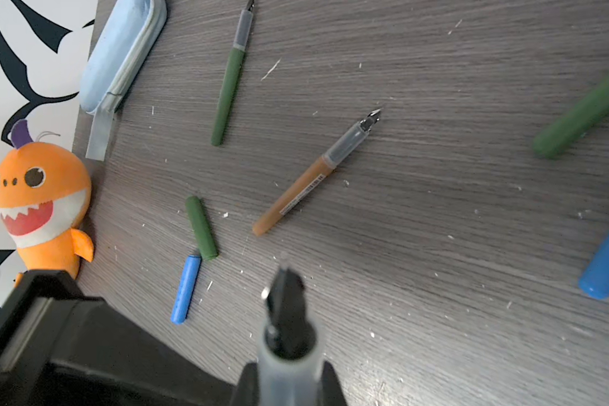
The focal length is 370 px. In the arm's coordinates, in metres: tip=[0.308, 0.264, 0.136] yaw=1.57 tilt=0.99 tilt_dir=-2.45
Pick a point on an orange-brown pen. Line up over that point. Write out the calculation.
Orange-brown pen: at (311, 175)
Spot straight below the gripper: (467, 325)
Gap right in the picture ≈ -0.087 m
Gap up in the picture ≈ 0.079 m
Picture right, in the arm's axes = (cos(yaw), sin(yaw)) = (cos(1.57), sin(1.57)) = (0.001, 1.000)
Picture up, in the arm's axes = (-sin(yaw), cos(yaw)) = (-1.000, 0.001)
Move = gap right * picture right + gap up * picture up = -0.087 * (0.001, 1.000) + 0.079 * (-1.000, 0.001) = (-0.079, -0.087) m
Target = tip + move = (0.308, 0.264) + (-0.079, -0.087) = (0.229, 0.177) m
Length of the move = sqrt((-0.079)^2 + (-0.087)^2) = 0.118 m
Already lined up (within 0.02 m)? 0.118 >= 0.02, so no
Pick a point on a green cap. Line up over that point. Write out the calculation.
Green cap: at (201, 227)
Spot straight below the gripper: (467, 325)
Gap right in the picture ≈ -0.209 m
Gap up in the picture ≈ 0.054 m
Picture right, in the arm's axes = (cos(yaw), sin(yaw)) = (cos(1.57), sin(1.57)) = (0.001, 1.000)
Picture up, in the arm's axes = (-sin(yaw), cos(yaw)) = (-1.000, 0.001)
Move = gap right * picture right + gap up * picture up = -0.209 * (0.001, 1.000) + 0.054 * (-1.000, 0.001) = (-0.054, -0.209) m
Target = tip + move = (0.308, 0.264) + (-0.054, -0.209) = (0.254, 0.055) m
Length of the move = sqrt((-0.054)^2 + (-0.209)^2) = 0.216 m
Already lined up (within 0.02 m)? 0.216 >= 0.02, so no
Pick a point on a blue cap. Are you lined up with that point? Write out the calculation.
Blue cap: at (185, 289)
Spot straight below the gripper: (467, 325)
Gap right in the picture ≈ -0.232 m
Gap up in the picture ≈ 0.005 m
Picture right, in the arm's axes = (cos(yaw), sin(yaw)) = (cos(1.57), sin(1.57)) = (0.001, 1.000)
Picture up, in the arm's axes = (-sin(yaw), cos(yaw)) = (-1.000, 0.001)
Move = gap right * picture right + gap up * picture up = -0.232 * (0.001, 1.000) + 0.005 * (-1.000, 0.001) = (-0.005, -0.232) m
Target = tip + move = (0.308, 0.264) + (-0.005, -0.232) = (0.303, 0.032) m
Length of the move = sqrt((-0.005)^2 + (-0.232)^2) = 0.232 m
Lined up (within 0.02 m)? 0.232 >= 0.02, so no
